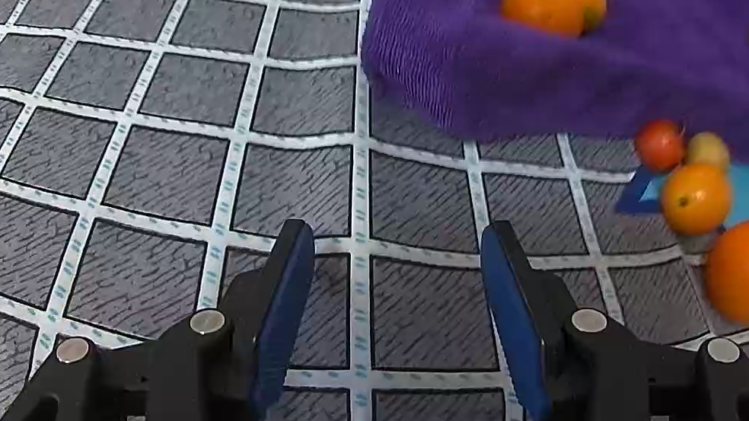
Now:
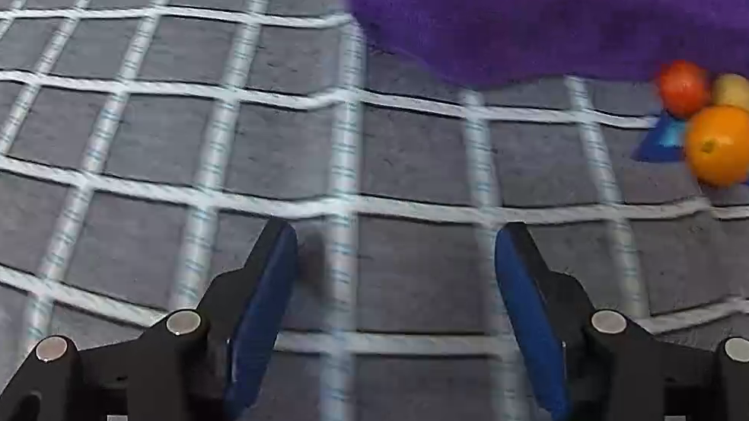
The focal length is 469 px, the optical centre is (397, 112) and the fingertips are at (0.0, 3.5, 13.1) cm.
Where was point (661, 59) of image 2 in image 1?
[641, 117]
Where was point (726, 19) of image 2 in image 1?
[699, 79]
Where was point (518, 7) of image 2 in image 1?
[517, 67]
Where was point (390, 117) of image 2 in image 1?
[393, 166]
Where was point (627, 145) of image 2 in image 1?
[609, 199]
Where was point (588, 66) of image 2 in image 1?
[576, 123]
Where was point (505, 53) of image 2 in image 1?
[501, 109]
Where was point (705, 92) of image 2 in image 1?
[681, 149]
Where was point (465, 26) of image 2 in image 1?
[467, 82]
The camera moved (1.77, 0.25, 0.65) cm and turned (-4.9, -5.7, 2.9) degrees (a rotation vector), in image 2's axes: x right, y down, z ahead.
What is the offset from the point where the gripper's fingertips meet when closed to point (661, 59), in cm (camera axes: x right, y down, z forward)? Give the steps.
In image 1: (641, 117)
Lens distortion: too large to triangulate
Depth by eye ≈ 16.5 cm
Right of the camera ≈ 10.5 cm
Down from the camera ≈ -2.1 cm
From the fingertips = (right, down, depth) - fingertips = (10.5, -2.1, 16.5) - (0.0, 3.5, 13.1) = (10.5, -5.6, 3.4) cm
If I closed now, would that point be between the fingertips? no
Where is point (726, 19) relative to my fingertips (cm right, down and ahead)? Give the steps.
In image 1: (699, 79)
Lens distortion: too large to triangulate
Depth by eye ≈ 15.6 cm
Right of the camera ≈ 13.6 cm
Down from the camera ≈ -3.8 cm
From the fingertips = (right, down, depth) - fingertips = (13.6, -3.8, 15.6) - (0.0, 3.5, 13.1) = (13.6, -7.3, 2.5) cm
If I closed now, would that point be between the fingertips? no
